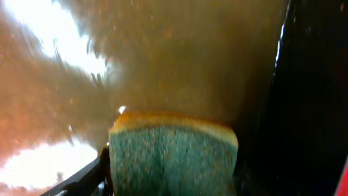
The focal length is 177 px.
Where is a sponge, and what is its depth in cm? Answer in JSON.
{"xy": [174, 158], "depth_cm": 8.1}
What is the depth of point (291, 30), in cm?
8.2
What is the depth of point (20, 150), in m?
0.09
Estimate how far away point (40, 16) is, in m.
0.08
